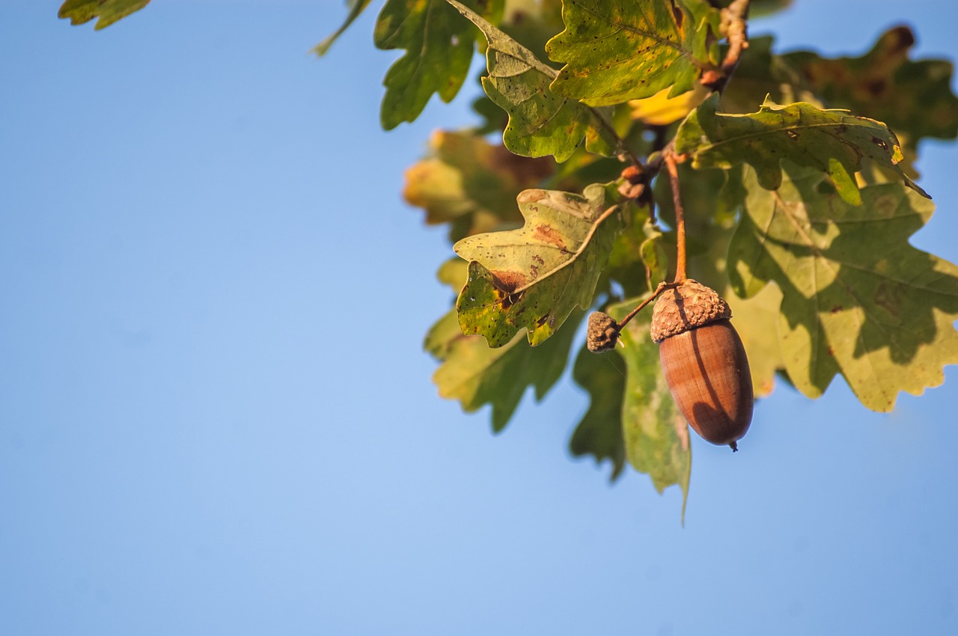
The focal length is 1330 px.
**Tell me the distance from the viewpoint to the green oak leaf located at [790, 143]. I need it in meters. Just the number.**
0.26

**Please tell me how long the brown acorn located at [703, 361] is. I need it in meters. Just the number.**
0.03

**Give me the range from the camera to the acorn cap located at [686, 310]. I need it in meters. Just the number.**
0.25

